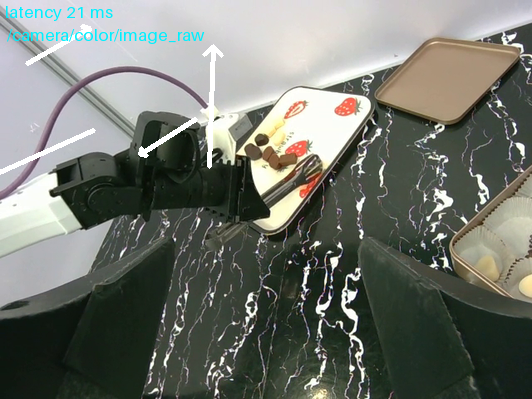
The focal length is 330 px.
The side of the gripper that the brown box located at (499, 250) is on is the right.
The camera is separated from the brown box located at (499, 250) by 402 millimetres.
